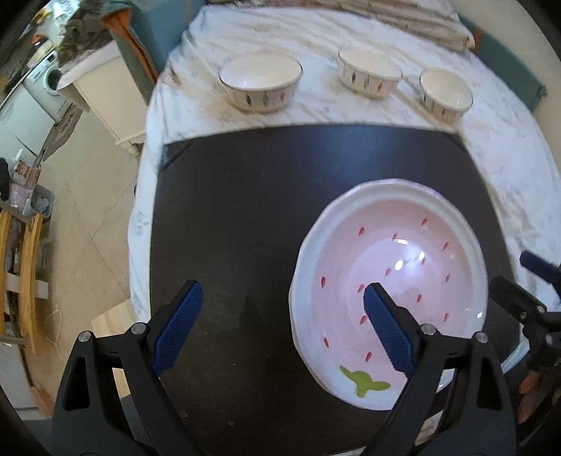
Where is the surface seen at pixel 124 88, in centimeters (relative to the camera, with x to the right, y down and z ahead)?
(-52.3, -45.6, 46.1)

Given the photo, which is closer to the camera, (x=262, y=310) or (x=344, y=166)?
(x=262, y=310)

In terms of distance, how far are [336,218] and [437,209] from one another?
4.37 inches

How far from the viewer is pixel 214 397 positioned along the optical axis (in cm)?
14.9

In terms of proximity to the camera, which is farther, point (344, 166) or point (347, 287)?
point (344, 166)

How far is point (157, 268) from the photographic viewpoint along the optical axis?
19.3 cm

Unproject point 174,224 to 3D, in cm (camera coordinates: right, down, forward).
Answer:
(-11.4, -0.1, 20.9)

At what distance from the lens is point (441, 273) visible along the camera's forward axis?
0.562 ft

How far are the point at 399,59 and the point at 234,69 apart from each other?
392 mm

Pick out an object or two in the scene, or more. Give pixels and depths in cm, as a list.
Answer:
- pink plate (403,274): 17.7 cm
- dark mat (245,210): 21.4 cm

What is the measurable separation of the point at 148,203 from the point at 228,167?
10.6cm

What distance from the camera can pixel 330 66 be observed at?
32.2cm

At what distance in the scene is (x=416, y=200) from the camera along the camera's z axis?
177 mm

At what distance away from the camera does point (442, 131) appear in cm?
27.0

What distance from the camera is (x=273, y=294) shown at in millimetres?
187

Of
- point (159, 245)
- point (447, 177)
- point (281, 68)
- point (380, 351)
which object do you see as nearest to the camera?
point (380, 351)

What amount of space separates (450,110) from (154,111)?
0.494 meters

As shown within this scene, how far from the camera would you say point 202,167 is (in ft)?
0.766
